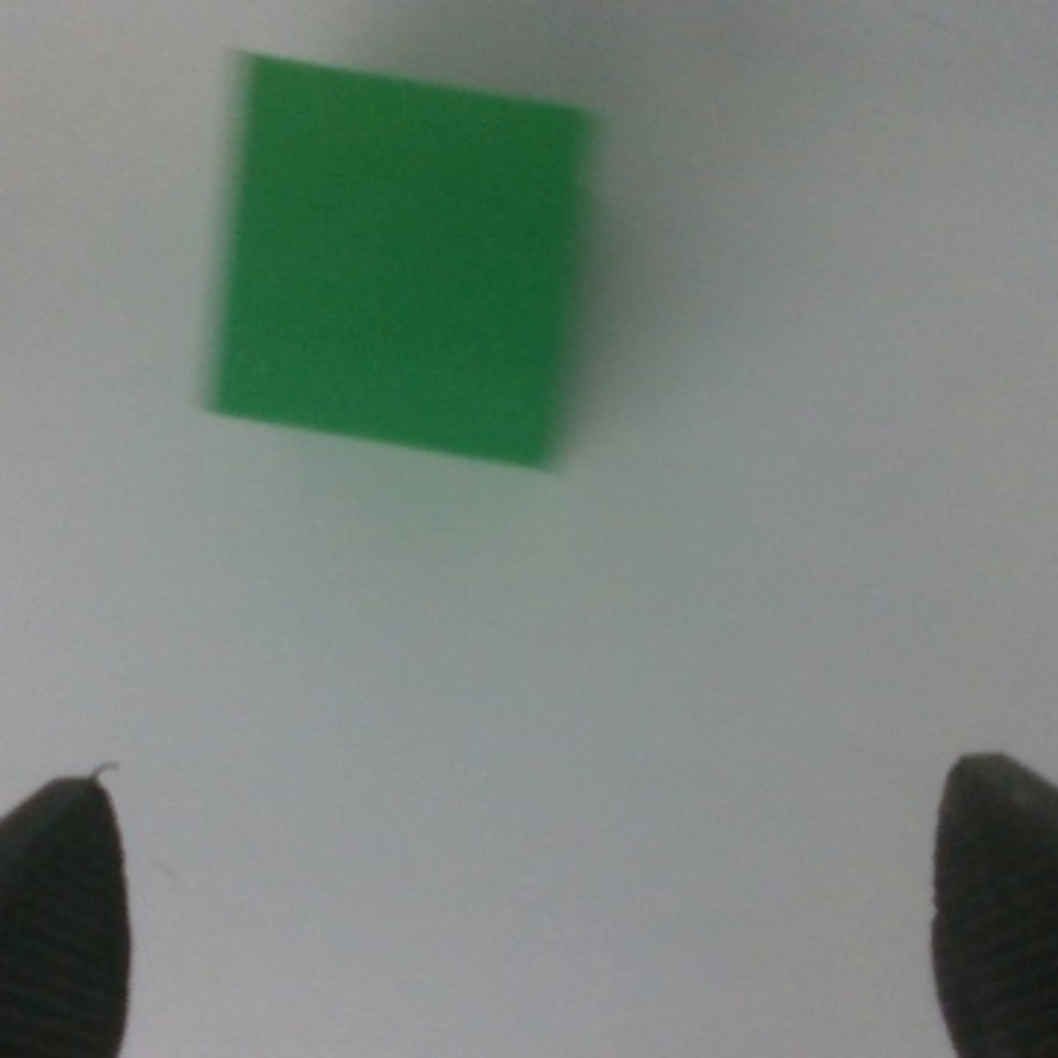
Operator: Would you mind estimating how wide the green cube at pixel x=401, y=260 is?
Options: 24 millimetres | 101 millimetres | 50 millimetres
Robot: 50 millimetres
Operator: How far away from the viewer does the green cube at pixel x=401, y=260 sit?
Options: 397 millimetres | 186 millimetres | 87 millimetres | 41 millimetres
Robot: 186 millimetres
